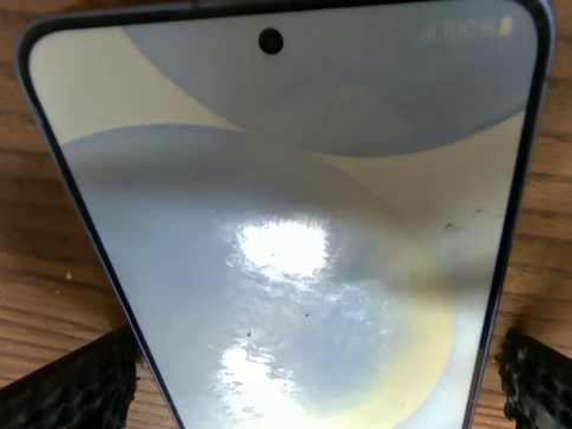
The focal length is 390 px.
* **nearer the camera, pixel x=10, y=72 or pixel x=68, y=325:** pixel x=10, y=72
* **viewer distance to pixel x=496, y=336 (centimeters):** 8.8
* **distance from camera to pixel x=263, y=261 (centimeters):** 8.1
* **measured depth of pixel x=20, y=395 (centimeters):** 6.6
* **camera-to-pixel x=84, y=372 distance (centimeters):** 7.9
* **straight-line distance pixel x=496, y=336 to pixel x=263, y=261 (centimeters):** 5.9
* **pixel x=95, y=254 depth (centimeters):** 8.5
